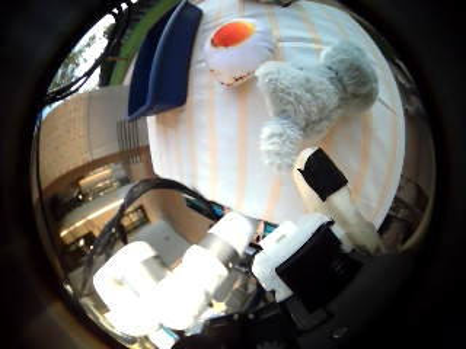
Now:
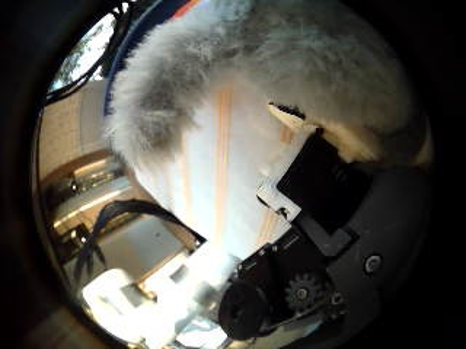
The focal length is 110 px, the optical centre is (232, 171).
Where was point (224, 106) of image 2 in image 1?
[242, 95]
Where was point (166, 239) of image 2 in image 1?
[175, 241]
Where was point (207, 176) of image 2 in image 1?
[231, 143]
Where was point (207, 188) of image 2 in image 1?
[231, 152]
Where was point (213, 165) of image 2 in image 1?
[235, 133]
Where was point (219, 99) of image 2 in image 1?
[238, 91]
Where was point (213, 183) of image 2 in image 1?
[236, 147]
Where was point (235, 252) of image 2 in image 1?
[254, 209]
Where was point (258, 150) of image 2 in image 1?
[265, 117]
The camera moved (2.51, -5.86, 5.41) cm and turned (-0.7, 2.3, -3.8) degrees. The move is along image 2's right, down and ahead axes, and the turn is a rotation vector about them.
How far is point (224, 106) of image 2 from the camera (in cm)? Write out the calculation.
In image 1: (242, 95)
Lens distortion: too large to triangulate
Depth ≈ 9.7 cm
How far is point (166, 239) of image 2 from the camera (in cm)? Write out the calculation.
In image 1: (175, 241)
Lens distortion: too large to triangulate
Depth ≈ 266.4 cm
